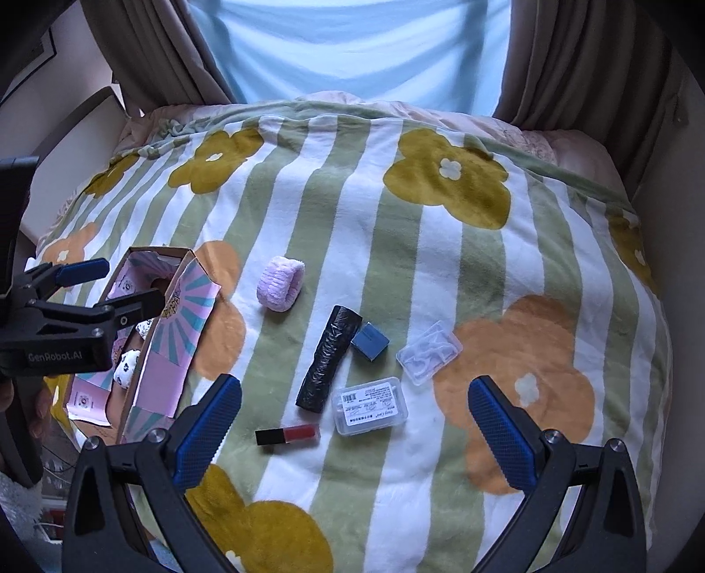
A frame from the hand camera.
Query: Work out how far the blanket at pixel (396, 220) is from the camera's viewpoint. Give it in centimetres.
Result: 41 cm
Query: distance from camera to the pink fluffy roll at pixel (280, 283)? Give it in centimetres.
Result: 37 cm
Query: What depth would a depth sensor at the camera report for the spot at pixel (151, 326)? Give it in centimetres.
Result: 27 cm
